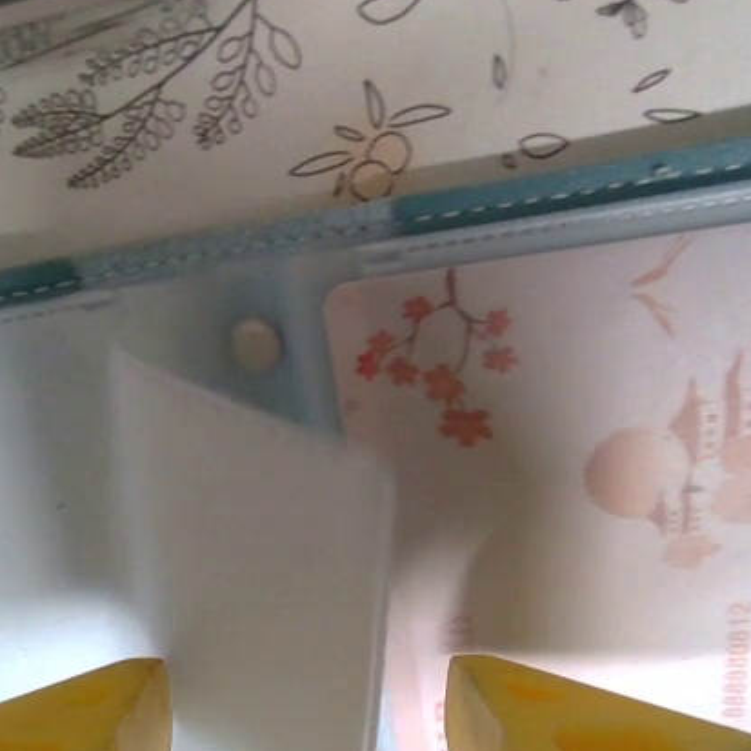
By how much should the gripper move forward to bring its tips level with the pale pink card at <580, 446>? About 1.1 cm.
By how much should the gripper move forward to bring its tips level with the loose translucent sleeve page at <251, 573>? About 0.8 cm.
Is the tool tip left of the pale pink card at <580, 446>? yes
